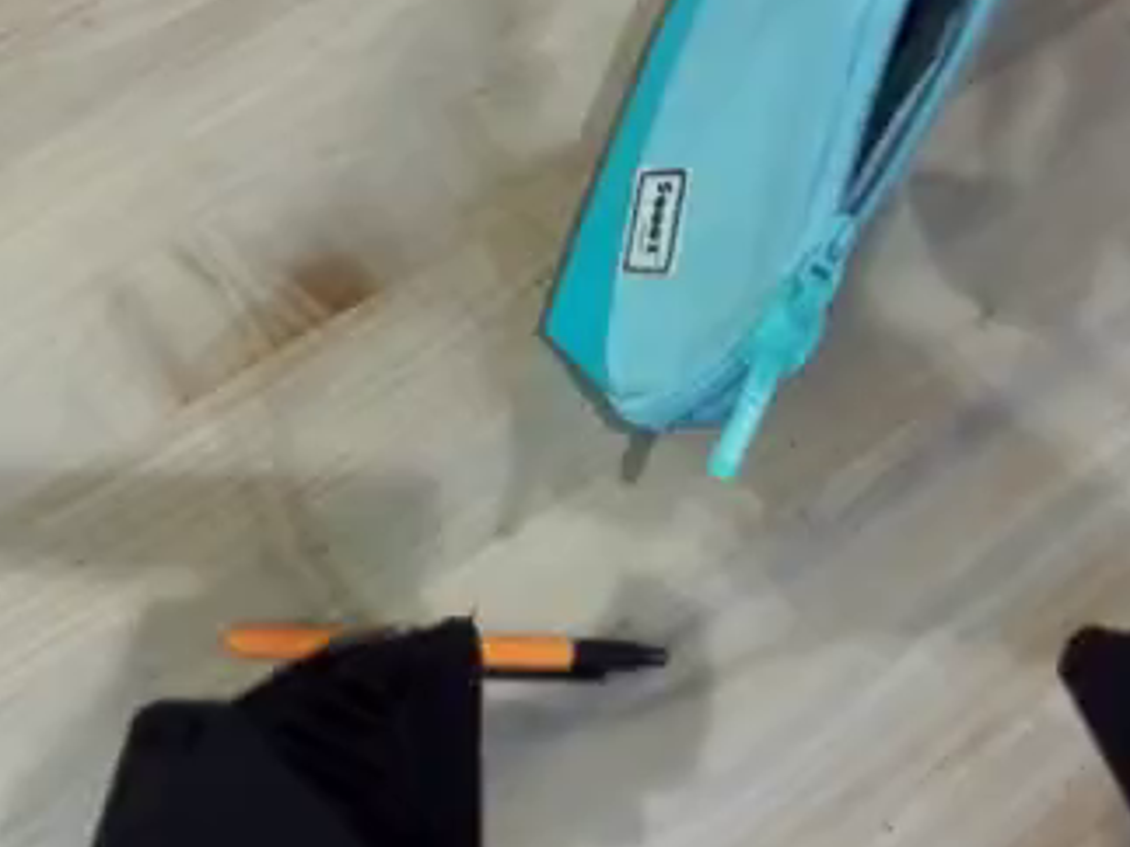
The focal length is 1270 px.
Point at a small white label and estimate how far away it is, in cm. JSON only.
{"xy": [655, 211], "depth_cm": 39.4}
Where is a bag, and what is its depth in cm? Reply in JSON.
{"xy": [834, 5], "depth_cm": 36.0}
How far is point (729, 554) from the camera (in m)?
0.449
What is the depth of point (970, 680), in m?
0.471
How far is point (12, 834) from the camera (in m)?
0.389
